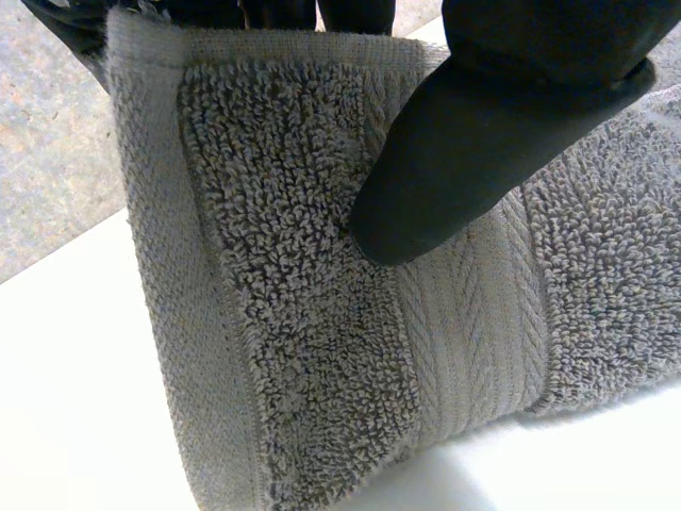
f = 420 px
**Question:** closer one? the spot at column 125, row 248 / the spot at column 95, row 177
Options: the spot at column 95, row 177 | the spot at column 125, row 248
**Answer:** the spot at column 125, row 248

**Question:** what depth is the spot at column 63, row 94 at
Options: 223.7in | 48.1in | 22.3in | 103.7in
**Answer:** 22.3in

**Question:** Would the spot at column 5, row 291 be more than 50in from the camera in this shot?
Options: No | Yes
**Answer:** No

